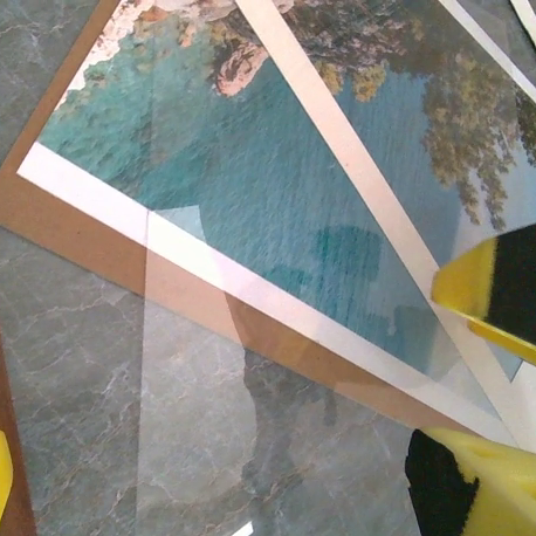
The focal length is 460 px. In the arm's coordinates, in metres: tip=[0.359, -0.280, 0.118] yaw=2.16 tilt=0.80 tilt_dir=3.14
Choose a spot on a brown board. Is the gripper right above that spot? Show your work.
Brown board: pixel (124, 265)
Spot straight below the gripper: (81, 413)
Offset right in the image ≈ 0.015 m
Offset up in the image ≈ 0.061 m
Image right, in the arm's axes = (cos(yaw), sin(yaw)) = (cos(2.16), sin(2.16)) = (-0.556, 0.831)
Image up, in the arm's axes = (-sin(yaw), cos(yaw)) = (-0.831, -0.556)
Move = offset right × image right + offset up × image up = 0.015 × (-0.556, 0.831) + 0.061 × (-0.831, -0.556) = (-0.059, -0.021) m
New position = tip + move = (0.359, -0.280) + (-0.059, -0.021) = (0.300, -0.301) m
Length of the move = √((-0.059)² + (-0.021)²) = 0.063 m
Lined up (within 0.02 m)? 0.063 ≥ 0.02, so no
